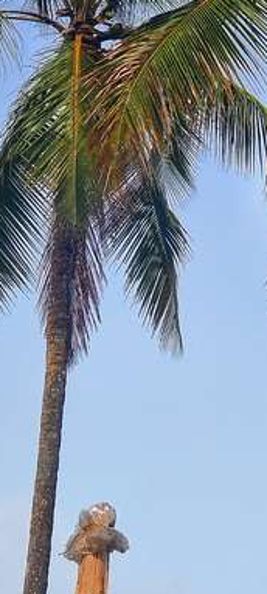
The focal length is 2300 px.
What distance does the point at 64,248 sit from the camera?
23520 mm

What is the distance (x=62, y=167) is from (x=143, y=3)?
2.64 meters

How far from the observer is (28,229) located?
24.1m

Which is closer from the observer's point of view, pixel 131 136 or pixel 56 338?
pixel 131 136

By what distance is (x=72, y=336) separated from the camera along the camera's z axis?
2373cm

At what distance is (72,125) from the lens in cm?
2146

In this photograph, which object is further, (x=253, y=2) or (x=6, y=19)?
(x=6, y=19)

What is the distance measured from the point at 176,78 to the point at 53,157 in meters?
3.15

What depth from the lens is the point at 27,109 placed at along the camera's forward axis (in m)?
23.5

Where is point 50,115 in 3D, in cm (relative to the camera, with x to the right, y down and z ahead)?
(-81, -176, 2255)

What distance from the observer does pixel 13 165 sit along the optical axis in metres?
24.0

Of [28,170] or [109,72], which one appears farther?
[28,170]

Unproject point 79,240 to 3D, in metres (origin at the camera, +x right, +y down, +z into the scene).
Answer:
(-0.55, -0.58, 23.77)

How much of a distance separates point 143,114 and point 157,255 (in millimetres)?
7480

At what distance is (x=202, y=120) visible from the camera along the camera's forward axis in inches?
852

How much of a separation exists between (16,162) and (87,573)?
13.3m

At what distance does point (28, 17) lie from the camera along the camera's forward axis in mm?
23690

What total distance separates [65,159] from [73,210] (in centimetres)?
53

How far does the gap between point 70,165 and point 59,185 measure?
0.34 metres

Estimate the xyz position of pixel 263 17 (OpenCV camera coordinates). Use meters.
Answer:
(1.10, -2.36, 19.56)

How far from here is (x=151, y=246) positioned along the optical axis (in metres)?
25.6
